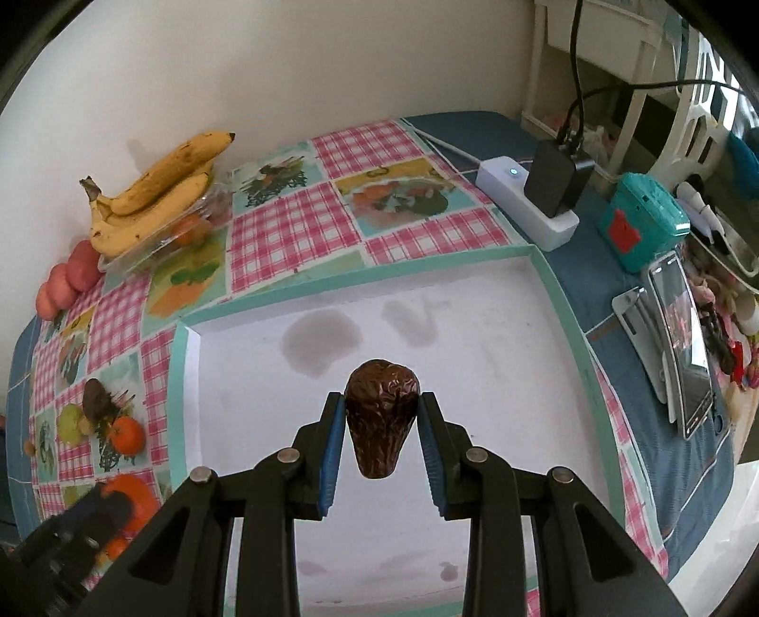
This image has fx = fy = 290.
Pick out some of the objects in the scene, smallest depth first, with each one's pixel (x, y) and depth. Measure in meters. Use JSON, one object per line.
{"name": "black power adapter", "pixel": [556, 179], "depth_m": 0.188}
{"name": "white tray", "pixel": [503, 353], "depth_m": 0.198}
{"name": "yellow banana", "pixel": [166, 173], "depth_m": 0.228}
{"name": "white power strip", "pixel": [503, 179], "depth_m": 0.249}
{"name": "clear plastic container", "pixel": [213, 210], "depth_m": 0.253}

